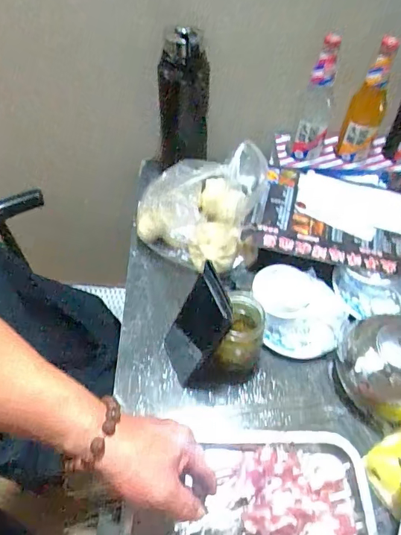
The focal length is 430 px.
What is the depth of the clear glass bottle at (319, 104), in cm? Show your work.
Endpoints: (334, 33), (302, 160)
Actual size ≈ 22.4 cm
Apparent size = √((334 − 302)² + (160 − 33)²) = 131 px
Distance = focal length × actual size ÷ apparent size = 430 × 22.4 ÷ 131 = 73.5 cm
